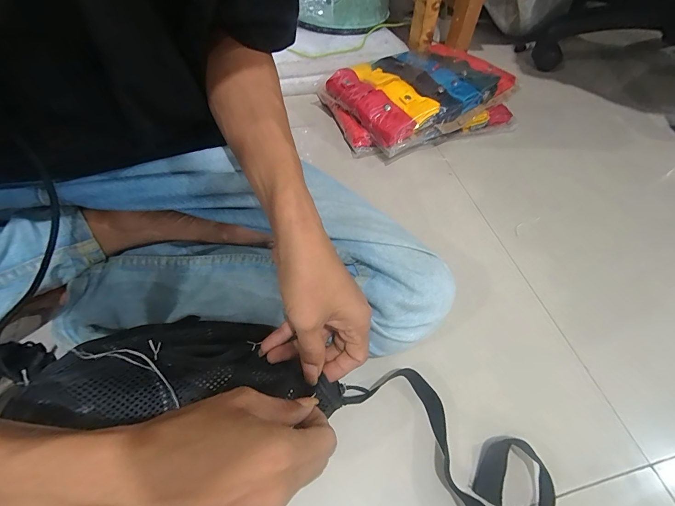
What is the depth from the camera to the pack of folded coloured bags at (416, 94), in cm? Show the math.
Edge pixels: (337, 124), (514, 75)
Physical size parallel to the image plane ≈ 33.9 cm
Apparent size = √((514 − 337)² + (124 − 75)²) = 184 px
Focal length ≈ 340 px
Depth = focal length × physical size ÷ apparent size = 340 × 33.9 ÷ 184 = 62.6 cm
